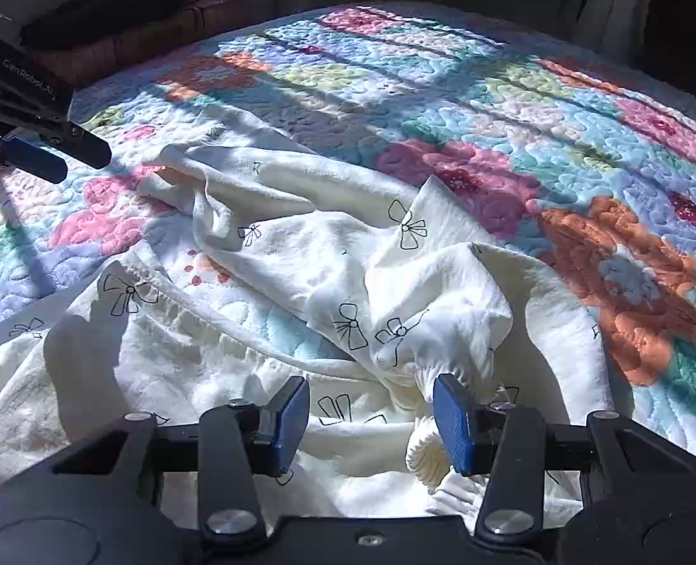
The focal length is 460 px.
In camera coordinates, pixel [617, 196] has a depth of 39.3 cm.
Relative to the camera, pixel [404, 28] sits at a depth of 76.0 cm.
The vector from pixel [181, 84] to pixel [404, 28] has a length of 42.0 cm.
Comparing pixel [585, 163] and pixel [181, 84], the smaller distance from the camera belongs to pixel [585, 163].
Along the camera's viewing axis, pixel [678, 206] is 39.0 cm out.
Seen from the camera, pixel [106, 231] lies at a depth of 36.9 cm.
Pixel [179, 275] sits 32.7 cm from the camera.
